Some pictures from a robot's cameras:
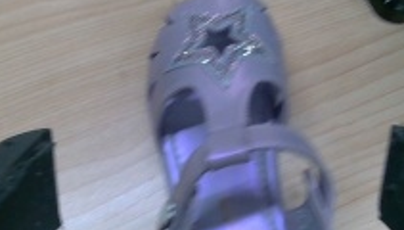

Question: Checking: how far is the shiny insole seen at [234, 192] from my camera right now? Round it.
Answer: 20 cm.

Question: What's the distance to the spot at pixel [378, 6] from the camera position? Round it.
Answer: 24 cm.

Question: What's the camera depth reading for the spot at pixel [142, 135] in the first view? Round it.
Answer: 22 cm.

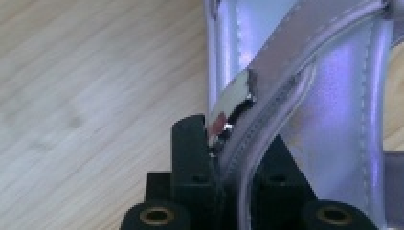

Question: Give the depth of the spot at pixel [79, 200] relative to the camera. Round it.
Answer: 15 cm.

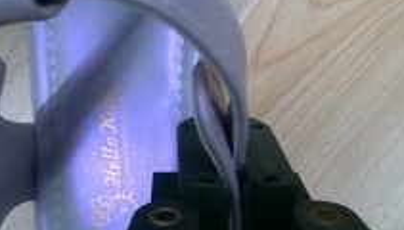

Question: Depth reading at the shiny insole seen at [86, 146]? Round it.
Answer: 11 cm.

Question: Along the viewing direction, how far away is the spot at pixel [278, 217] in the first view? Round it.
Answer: 20 cm.

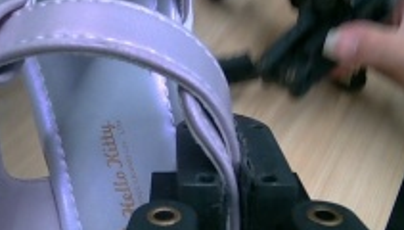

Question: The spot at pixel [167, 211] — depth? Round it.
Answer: 7 cm.

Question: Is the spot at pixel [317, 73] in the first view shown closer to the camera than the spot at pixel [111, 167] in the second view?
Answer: No.

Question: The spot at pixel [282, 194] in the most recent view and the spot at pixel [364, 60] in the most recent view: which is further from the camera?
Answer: The spot at pixel [364, 60] in the most recent view.

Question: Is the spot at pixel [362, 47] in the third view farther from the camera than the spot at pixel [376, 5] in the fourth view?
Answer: No.

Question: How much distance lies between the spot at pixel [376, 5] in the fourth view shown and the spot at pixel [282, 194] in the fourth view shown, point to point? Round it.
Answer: 21 cm.

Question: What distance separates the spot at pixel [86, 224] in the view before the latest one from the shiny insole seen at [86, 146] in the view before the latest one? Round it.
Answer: 2 cm.

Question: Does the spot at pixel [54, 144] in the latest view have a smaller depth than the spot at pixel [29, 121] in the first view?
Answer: Yes.

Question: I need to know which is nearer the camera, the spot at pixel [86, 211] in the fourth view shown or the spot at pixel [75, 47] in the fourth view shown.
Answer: The spot at pixel [75, 47] in the fourth view shown.

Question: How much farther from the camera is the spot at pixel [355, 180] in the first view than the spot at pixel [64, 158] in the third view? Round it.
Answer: 10 cm.

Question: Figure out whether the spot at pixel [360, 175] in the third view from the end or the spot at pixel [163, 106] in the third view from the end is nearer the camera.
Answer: The spot at pixel [360, 175] in the third view from the end.

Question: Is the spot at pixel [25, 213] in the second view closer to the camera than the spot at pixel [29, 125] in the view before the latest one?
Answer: No.

